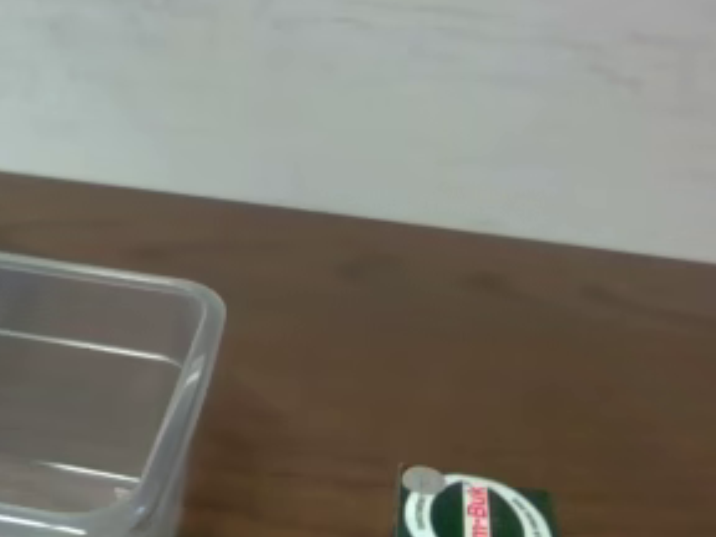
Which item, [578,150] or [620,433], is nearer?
[620,433]

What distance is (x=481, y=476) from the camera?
1.253 feet

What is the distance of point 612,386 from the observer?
0.47m

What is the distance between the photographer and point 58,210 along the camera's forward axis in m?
0.56

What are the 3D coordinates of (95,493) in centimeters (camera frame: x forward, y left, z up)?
(32.5, 11.1, -9.5)

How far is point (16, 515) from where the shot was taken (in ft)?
0.62

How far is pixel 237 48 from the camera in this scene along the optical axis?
563 mm

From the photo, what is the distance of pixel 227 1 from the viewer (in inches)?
21.62

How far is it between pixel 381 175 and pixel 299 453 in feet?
0.92

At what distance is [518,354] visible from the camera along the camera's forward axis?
1.588ft

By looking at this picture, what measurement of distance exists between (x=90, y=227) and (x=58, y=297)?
260mm

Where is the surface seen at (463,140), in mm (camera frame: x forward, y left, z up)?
(592, -72, 90)

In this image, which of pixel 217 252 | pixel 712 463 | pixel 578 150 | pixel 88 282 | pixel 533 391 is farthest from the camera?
pixel 578 150

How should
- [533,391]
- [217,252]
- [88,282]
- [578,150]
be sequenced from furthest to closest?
[578,150], [217,252], [533,391], [88,282]

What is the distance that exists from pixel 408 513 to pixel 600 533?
0.323 ft

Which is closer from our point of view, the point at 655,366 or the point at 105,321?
the point at 105,321

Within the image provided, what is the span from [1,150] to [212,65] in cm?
18.1

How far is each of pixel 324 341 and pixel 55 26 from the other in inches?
11.93

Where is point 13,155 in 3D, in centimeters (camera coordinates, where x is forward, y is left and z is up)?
(59.8, 26.6, 8.8)

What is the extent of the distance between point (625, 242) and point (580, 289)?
0.08 m

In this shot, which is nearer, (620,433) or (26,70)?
(620,433)

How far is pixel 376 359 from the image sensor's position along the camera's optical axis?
1.491 ft

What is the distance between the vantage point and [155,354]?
12.09 inches
